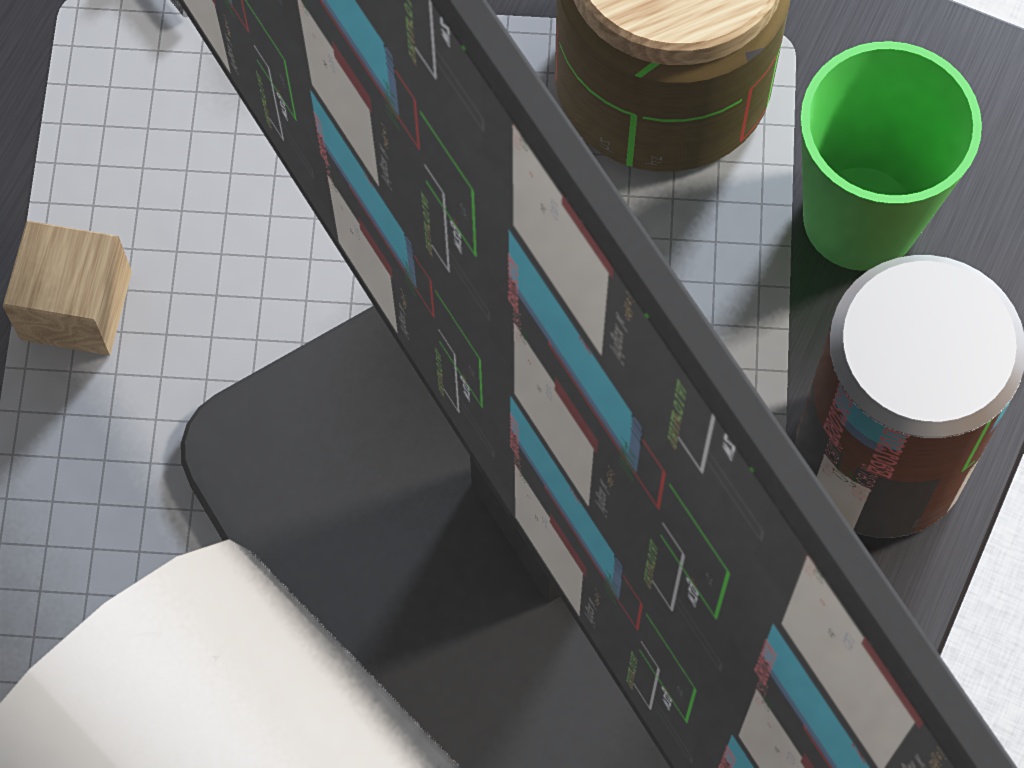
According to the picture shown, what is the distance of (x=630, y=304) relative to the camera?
1.727ft

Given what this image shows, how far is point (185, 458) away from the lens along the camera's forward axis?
0.92 m

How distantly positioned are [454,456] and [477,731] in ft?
0.35

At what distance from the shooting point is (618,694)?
35.04 inches

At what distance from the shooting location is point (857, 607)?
491mm

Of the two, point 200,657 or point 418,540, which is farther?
point 418,540

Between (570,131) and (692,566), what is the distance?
0.13 m

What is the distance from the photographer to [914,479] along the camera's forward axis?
852 mm

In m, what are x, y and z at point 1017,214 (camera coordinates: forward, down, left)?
(0.969, -0.067, -0.201)

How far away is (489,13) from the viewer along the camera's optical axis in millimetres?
536

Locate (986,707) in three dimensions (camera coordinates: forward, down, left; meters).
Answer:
(1.685, 0.223, -0.328)

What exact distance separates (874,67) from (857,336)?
0.14 m

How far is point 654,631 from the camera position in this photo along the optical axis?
69.2 cm

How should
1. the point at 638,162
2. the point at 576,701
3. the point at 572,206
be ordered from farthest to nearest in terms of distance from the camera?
the point at 638,162
the point at 576,701
the point at 572,206

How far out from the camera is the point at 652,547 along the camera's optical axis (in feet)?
2.08

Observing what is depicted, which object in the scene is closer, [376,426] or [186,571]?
[186,571]

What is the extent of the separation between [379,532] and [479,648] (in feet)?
0.19
